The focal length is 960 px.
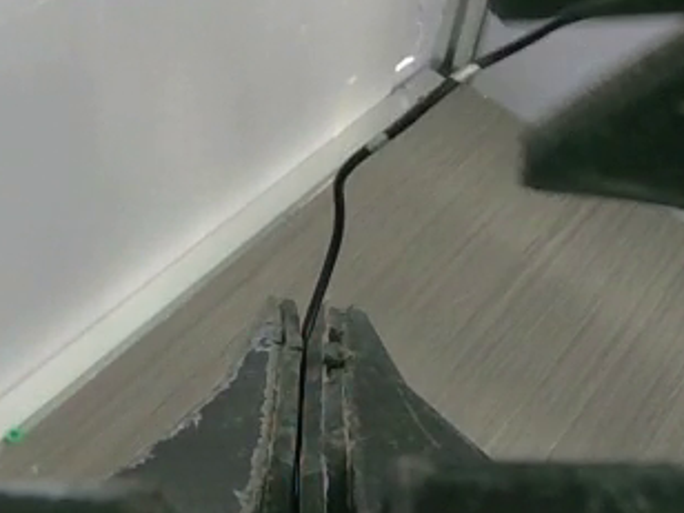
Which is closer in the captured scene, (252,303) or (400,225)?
(252,303)

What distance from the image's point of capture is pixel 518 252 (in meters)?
0.66

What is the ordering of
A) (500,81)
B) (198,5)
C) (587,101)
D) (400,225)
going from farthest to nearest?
(500,81)
(400,225)
(198,5)
(587,101)

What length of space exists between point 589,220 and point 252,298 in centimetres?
25.3

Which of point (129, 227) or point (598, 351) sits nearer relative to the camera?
point (129, 227)

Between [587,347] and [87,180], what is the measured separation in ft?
1.07

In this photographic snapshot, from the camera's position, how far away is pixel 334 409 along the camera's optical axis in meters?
0.10

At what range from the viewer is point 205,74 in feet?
1.78

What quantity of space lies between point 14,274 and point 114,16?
0.15m

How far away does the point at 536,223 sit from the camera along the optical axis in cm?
68.0

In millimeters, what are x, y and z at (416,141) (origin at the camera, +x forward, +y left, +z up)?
(715, -55, 87)

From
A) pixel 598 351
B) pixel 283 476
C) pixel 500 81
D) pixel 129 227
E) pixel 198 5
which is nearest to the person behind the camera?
pixel 283 476

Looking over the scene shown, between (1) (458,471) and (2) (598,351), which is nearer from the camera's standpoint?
(1) (458,471)

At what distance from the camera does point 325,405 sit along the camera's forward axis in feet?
0.33

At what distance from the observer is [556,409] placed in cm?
58.8

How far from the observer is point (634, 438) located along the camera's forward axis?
582mm

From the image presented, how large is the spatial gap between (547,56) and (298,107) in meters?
0.22

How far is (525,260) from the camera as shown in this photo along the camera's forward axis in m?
0.66

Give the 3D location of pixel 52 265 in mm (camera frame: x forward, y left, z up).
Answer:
(530, 160, -5)

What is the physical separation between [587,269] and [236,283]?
23.9cm

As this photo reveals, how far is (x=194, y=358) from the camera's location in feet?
1.87

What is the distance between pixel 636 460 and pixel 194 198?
313 millimetres

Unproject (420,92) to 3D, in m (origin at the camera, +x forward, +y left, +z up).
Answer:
(0.776, -0.064, 0.134)
